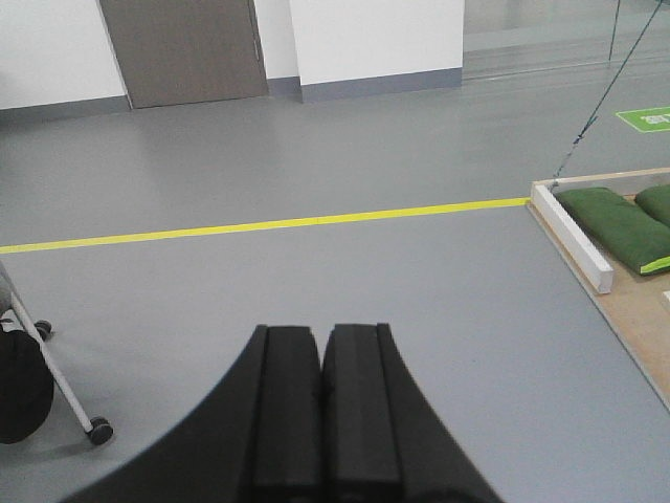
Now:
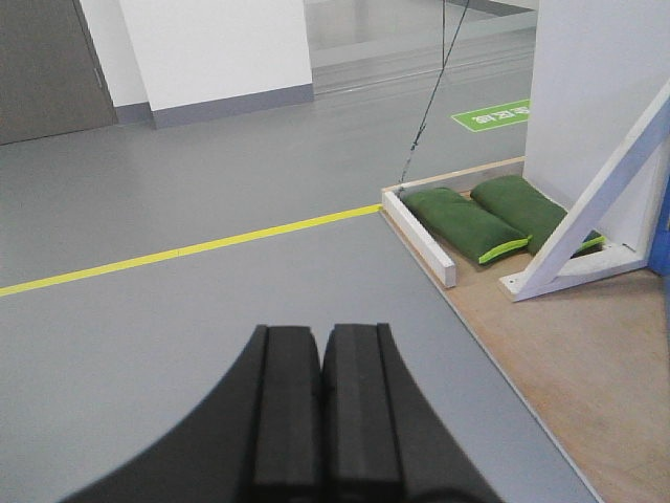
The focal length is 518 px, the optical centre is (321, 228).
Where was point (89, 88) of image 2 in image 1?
[246, 59]
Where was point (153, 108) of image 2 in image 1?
[302, 82]
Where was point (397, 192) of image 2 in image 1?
[550, 187]
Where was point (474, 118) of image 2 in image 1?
[644, 118]
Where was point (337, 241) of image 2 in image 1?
[478, 230]
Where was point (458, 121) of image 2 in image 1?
[623, 119]
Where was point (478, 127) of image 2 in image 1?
[648, 127]
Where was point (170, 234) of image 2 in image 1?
[310, 202]
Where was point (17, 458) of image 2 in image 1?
[170, 381]
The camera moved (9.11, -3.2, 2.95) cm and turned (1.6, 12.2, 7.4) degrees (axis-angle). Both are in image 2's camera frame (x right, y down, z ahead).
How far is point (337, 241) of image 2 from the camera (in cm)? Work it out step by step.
Match in image 1: (478, 230)
Lens distortion: small
Without the rotation = (478, 230) rotated by (-1.6, -12.2, -7.4) degrees = (363, 232)
Parallax in x = 363 − 337 = 26 px
Pixels from centre = 363 − 321 = 42 px
Depth = (focal length × move right − pixels from centre × move ahead) ÷ parallax = (518 × 9.11 − 42 × 2.95) ÷ 26 = (4718.98 − 123.9) ÷ 26 = 4595.08 ÷ 26 = 176.7 cm
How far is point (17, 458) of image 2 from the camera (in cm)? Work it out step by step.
Match in image 1: (170, 381)
Lens distortion: small
Without the rotation = (170, 381) rotated by (-1.6, -12.2, -7.4) degrees = (64, 439)
Parallax in x = 64 − 17 = 47 px
Pixels from centre = 64 − 321 = -257 px
Depth = (focal length × move right − pixels from centre × move ahead) ÷ parallax = (518 × 9.11 − (-257) × 2.95) ÷ 47 = (4718.98 − (-758.15)) ÷ 47 = 5477.13 ÷ 47 = 116.5 cm
